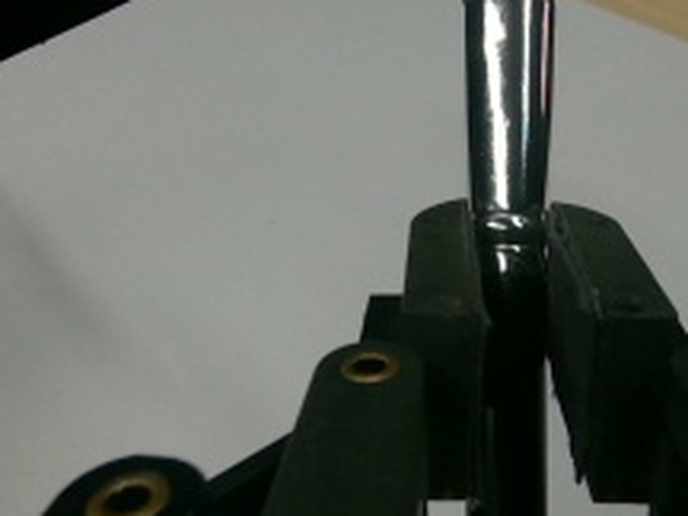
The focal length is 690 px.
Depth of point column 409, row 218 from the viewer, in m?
Maybe 0.307 m.
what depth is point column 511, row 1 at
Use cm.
Roughly 8.7 cm.
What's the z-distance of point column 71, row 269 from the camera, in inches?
Point column 71, row 269 sits about 13.2 in away.
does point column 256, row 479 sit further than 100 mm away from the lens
no
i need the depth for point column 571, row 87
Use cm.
About 34.1 cm from the camera.
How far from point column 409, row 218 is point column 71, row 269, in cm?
It's about 15.4 cm.
